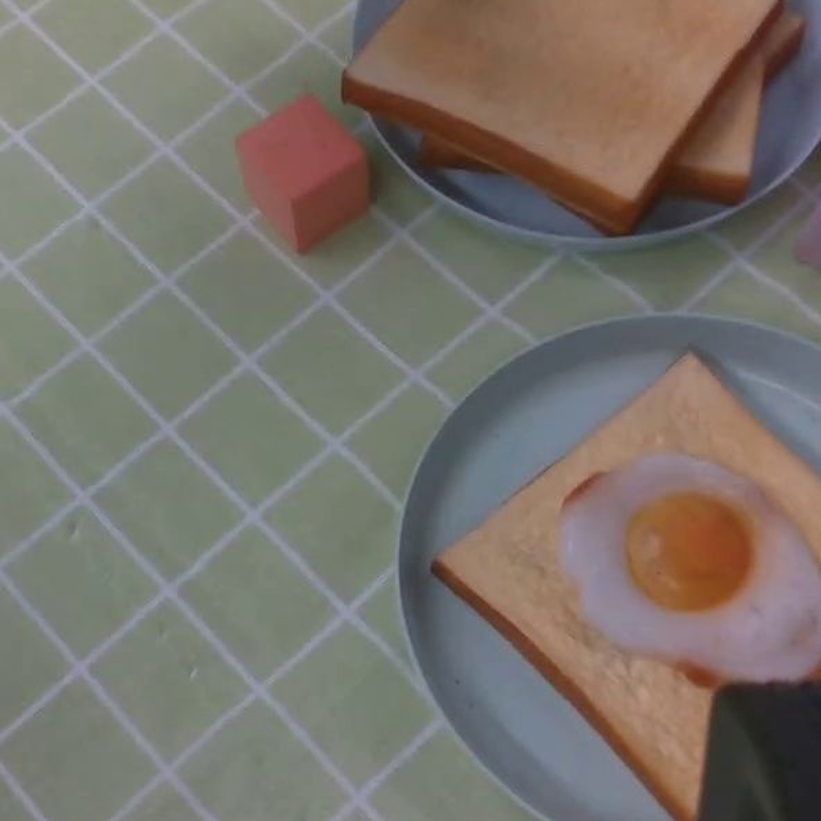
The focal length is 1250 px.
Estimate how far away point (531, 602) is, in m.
0.40
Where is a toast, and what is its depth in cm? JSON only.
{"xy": [633, 692], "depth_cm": 38.5}
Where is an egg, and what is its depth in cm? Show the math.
Position in the image: (688, 558)
Opposite edges: (661, 660), (741, 475)
Size in the image = √((741 − 661)² + (660 − 475)²) = 202 px
True size ≈ 6.7 cm
Depth = focal length × true size ÷ size in the image = 1250 × 6.7 ÷ 202 = 41.5 cm
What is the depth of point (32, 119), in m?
0.52
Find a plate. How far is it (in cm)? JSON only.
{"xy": [547, 398], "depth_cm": 44.2}
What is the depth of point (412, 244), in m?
0.48
